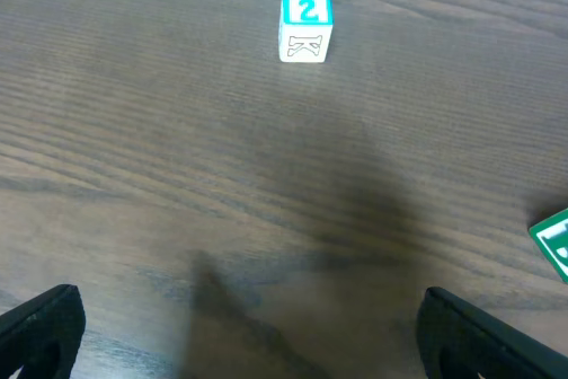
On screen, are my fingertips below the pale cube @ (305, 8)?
Yes
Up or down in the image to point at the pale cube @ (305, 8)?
Up
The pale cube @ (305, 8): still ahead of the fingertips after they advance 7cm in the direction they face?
Yes
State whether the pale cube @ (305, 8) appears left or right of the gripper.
Right
